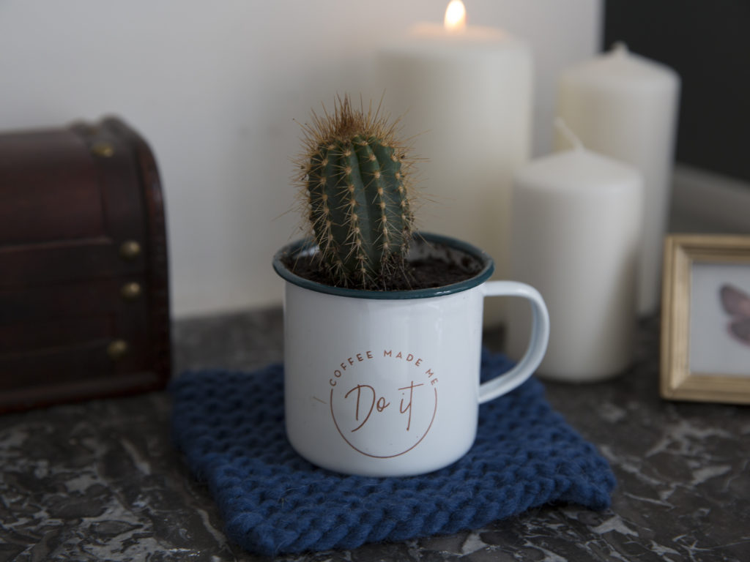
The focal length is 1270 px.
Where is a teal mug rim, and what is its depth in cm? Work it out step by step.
Position in the image: (388, 293)
Edge pixels: (277, 273), (494, 270)
Size in pixels = sqrt((494 - 277)^2 + (273 - 270)^2) = 217 px
True size ≈ 8.7 cm
Depth = focal length * true size / size in pixels = 1270 * 8.7 / 217 = 50.9 cm
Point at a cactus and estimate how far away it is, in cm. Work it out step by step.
Position in the image: (357, 195)
Edge pixels: (345, 96), (369, 288)
Size in pixels = sqrt((369 - 345)^2 + (288 - 96)^2) = 193 px
True size ≈ 7.6 cm
Depth = focal length * true size / size in pixels = 1270 * 7.6 / 193 = 50.0 cm
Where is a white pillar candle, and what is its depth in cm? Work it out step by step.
Position in the image: (629, 134)
Edge pixels: (609, 53), (656, 307)
Size in pixels = sqrt((656 - 609)^2 + (307 - 53)^2) = 258 px
True size ≈ 14.1 cm
Depth = focal length * true size / size in pixels = 1270 * 14.1 / 258 = 69.4 cm
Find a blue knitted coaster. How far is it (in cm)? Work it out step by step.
Position in the image: (373, 506)
Edge pixels: (187, 461), (613, 478)
Size in pixels = sqrt((613 - 187)^2 + (478 - 461)^2) = 426 px
True size ≈ 17.3 cm
Depth = focal length * true size / size in pixels = 1270 * 17.3 / 426 = 51.6 cm
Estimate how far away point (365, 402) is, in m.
0.503
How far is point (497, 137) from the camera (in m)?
0.657
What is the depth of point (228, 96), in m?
0.696
